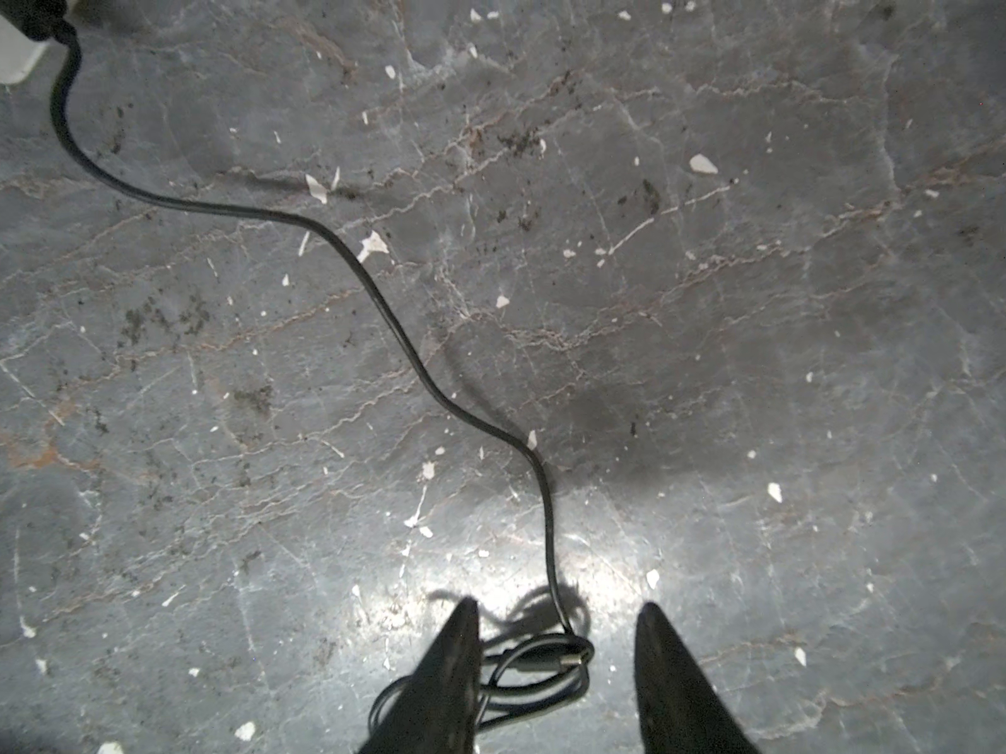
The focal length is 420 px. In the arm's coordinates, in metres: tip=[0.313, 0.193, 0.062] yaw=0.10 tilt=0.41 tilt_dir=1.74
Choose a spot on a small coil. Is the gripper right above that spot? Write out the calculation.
Small coil: at (536, 669)
Spot straight below the gripper: (561, 523)
Error right in the picture ≈ -0.009 m
Error up in the picture ≈ -0.049 m
Picture right, in the arm's axes = (cos(yaw), sin(yaw)) = (cos(0.10), sin(0.10)) = (0.995, 0.100)
Picture up, in the arm's axes = (-sin(yaw), cos(yaw)) = (-0.100, 0.995)
Move = error right × picture right + error up × picture up = -0.009 × (0.995, 0.100) + (-0.049) × (-0.100, 0.995) = (-0.004, -0.050) m
Goal = tip + move = (0.313, 0.193) + (-0.004, -0.050) = (0.309, 0.143) m
Distance to move = √((-0.004)² + (-0.050)²) = 0.050 m
Lined up (within 0.02 m)? 0.050 ≥ 0.02, so no
